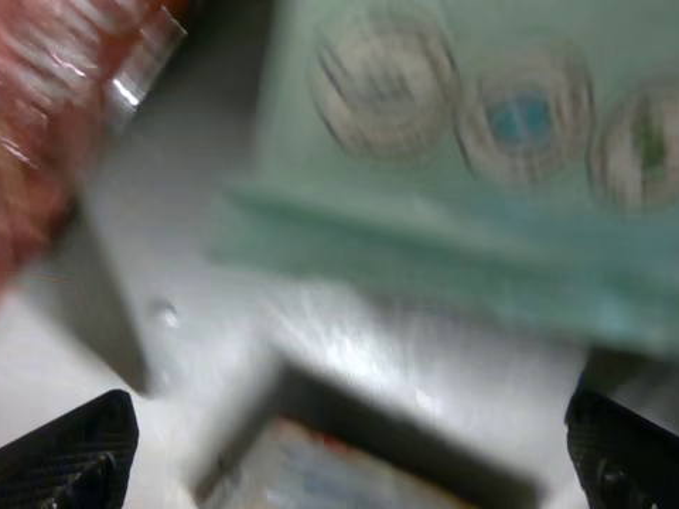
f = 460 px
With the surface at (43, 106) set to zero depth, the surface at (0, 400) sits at 1.9 inches.
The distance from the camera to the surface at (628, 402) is 3.5 inches.
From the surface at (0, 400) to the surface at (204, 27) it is 3.9 inches.
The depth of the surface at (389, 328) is 3.5 inches.
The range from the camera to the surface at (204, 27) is 2.7 inches.
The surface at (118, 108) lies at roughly 2.9 inches from the camera.
